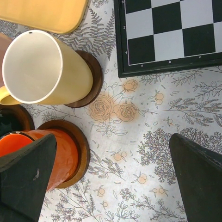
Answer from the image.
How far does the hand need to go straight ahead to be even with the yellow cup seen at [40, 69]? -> 12.7 cm
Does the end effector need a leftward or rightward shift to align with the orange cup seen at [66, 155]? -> Left
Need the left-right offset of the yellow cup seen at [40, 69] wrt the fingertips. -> Left 9.4 cm
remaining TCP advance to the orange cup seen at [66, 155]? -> 4.4 cm
